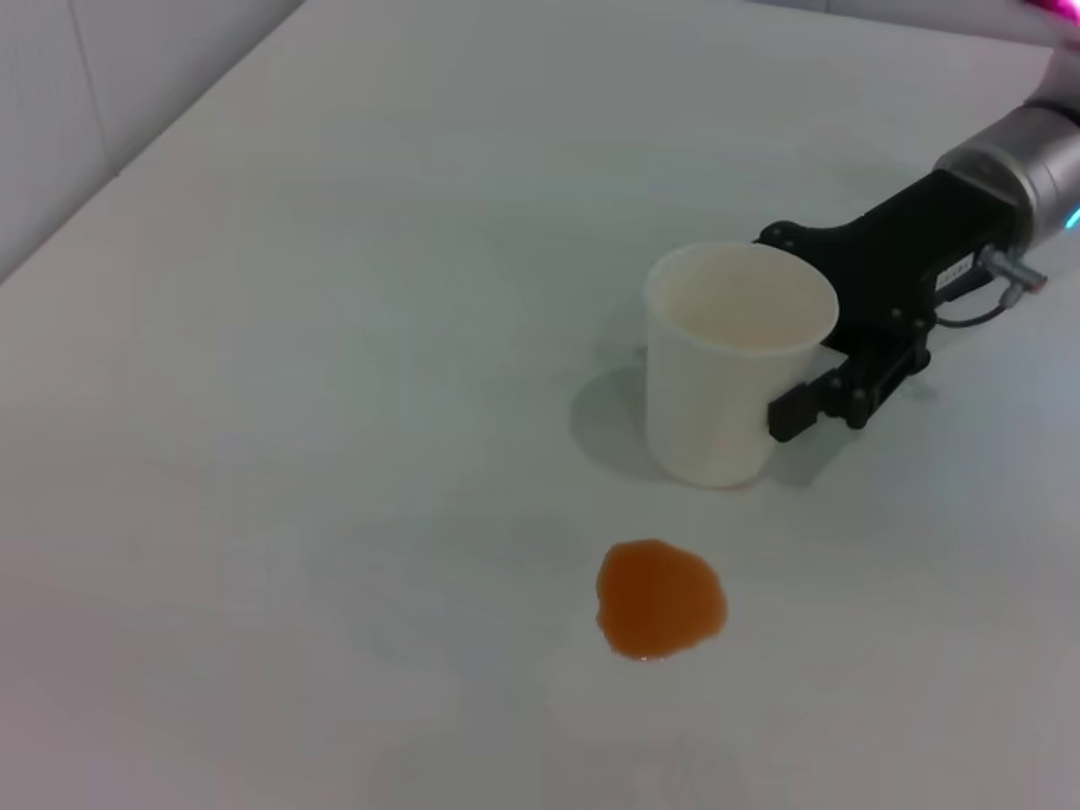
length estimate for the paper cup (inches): 4
